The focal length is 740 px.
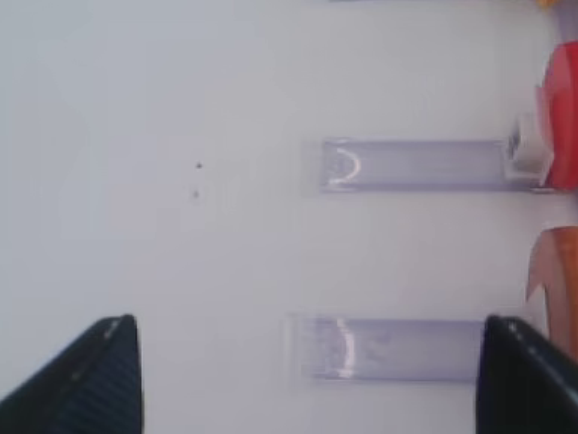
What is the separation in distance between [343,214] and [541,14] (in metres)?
0.20

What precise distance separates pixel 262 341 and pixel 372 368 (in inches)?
2.41

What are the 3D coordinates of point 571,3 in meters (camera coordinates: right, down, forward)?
(0.188, -0.142, 0.484)

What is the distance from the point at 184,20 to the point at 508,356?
17.71 inches

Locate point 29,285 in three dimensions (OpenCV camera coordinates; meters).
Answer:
(-0.151, 0.039, 0.437)

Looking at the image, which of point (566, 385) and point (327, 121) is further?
point (327, 121)

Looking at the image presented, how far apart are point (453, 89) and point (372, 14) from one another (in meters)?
0.08

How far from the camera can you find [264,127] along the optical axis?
0.47 meters

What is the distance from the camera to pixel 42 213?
45.6cm

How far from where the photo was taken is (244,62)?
1.610ft

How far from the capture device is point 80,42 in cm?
51.0

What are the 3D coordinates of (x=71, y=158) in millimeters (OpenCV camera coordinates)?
(-138, -37, 471)

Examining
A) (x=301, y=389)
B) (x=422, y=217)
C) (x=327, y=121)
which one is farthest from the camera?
(x=327, y=121)

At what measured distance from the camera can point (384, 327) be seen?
1.327 ft

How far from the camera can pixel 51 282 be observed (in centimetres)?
43.6

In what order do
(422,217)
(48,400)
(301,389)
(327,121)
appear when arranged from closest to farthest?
(48,400) → (301,389) → (422,217) → (327,121)

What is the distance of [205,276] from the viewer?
1.405 ft

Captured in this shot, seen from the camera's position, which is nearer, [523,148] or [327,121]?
[523,148]

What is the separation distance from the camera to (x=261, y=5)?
51.1cm

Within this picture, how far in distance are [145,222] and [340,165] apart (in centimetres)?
12.4

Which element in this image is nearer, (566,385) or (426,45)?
(566,385)

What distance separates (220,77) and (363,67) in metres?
0.10

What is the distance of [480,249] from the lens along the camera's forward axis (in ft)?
1.38
